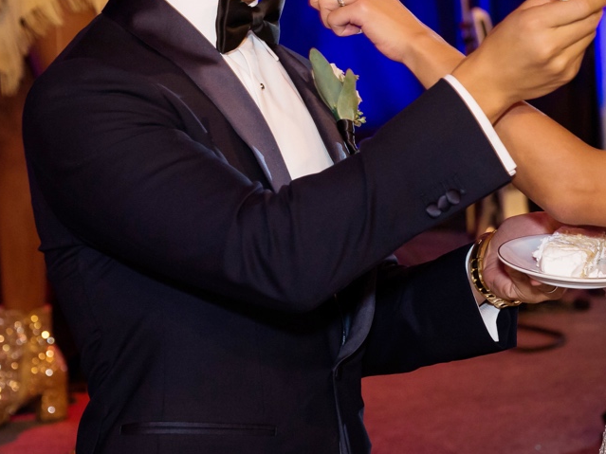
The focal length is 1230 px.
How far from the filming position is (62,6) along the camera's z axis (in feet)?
10.7

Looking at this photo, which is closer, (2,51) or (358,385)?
(358,385)

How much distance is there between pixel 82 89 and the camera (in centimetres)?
142

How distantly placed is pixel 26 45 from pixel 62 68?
193 cm

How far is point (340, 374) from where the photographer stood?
5.23ft

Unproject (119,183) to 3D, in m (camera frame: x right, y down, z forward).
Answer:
(-0.20, -0.05, 1.36)

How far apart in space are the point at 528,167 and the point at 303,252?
47cm

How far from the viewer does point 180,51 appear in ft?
5.00

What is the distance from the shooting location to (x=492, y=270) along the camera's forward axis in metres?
1.74

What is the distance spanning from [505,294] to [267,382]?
41 centimetres

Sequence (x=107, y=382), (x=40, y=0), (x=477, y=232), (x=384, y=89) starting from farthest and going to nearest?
(x=384, y=89)
(x=477, y=232)
(x=40, y=0)
(x=107, y=382)

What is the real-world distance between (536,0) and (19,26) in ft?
7.28

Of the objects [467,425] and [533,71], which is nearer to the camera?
[533,71]

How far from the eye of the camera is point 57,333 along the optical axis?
3.81 metres

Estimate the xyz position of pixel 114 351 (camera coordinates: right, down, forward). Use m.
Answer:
(-0.23, 0.15, 1.49)

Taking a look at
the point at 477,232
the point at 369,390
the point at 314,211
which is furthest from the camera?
the point at 477,232

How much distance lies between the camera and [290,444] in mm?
1507

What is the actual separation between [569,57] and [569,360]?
3.08m

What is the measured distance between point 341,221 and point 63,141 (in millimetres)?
368

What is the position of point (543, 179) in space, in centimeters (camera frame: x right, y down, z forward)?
(31, -6, 160)

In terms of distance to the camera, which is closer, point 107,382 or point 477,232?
point 107,382

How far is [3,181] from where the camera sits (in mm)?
3456

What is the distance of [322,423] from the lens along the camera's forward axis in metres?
1.55
